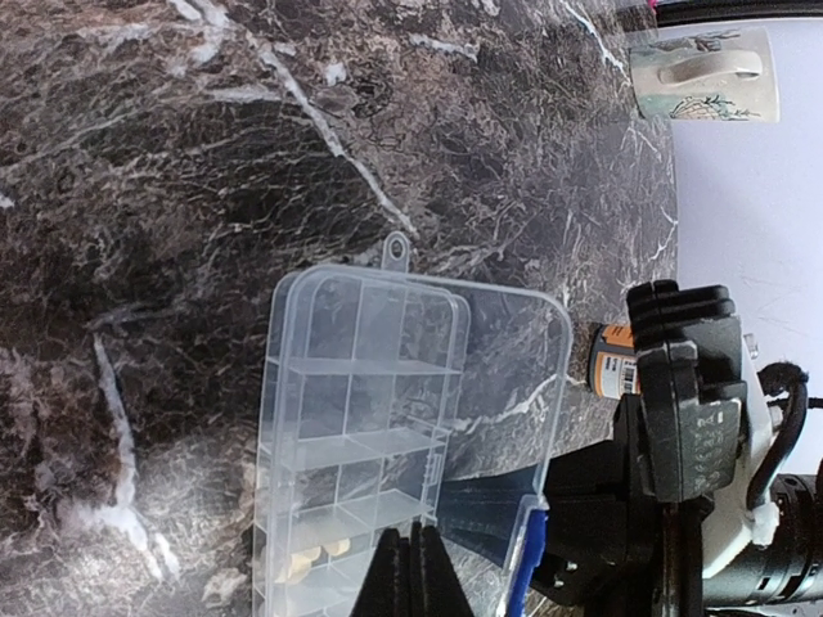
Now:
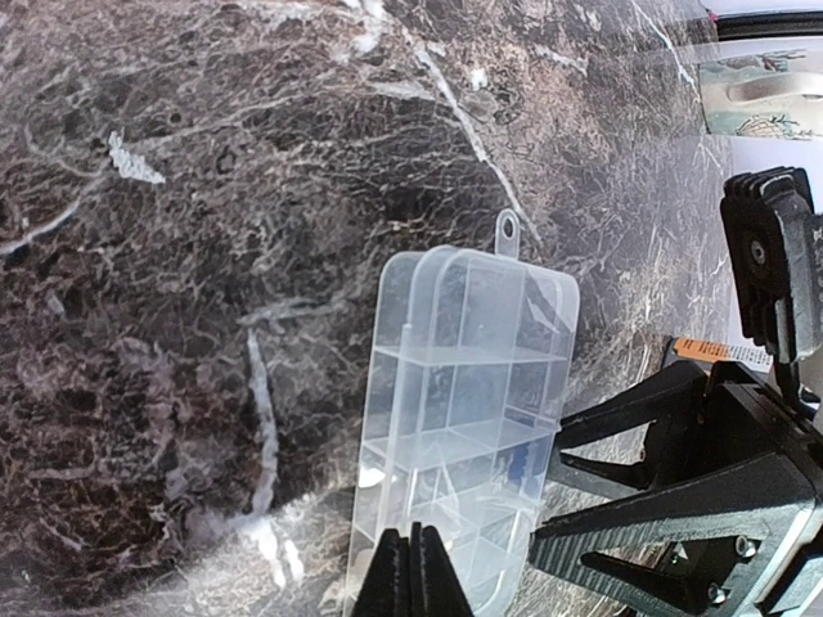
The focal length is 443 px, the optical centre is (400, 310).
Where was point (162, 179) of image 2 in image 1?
[11, 203]
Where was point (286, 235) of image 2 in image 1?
[123, 245]
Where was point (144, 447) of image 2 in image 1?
[13, 443]
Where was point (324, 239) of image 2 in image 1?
[161, 246]
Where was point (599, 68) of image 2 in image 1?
[495, 53]
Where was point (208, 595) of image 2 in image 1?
[89, 584]
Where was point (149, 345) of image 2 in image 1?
[9, 350]
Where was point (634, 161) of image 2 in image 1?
[541, 146]
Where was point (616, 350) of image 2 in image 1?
[527, 340]
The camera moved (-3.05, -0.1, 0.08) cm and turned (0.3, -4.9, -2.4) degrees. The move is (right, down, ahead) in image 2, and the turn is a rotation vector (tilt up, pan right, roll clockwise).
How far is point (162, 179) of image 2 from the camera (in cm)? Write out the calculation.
Match in image 1: (11, 203)
Lens distortion: too large to triangulate
Estimated depth ≈ 7.2 cm
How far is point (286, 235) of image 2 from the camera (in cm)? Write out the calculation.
Match in image 1: (123, 245)
Lens distortion: too large to triangulate
Estimated depth ≈ 9.1 cm
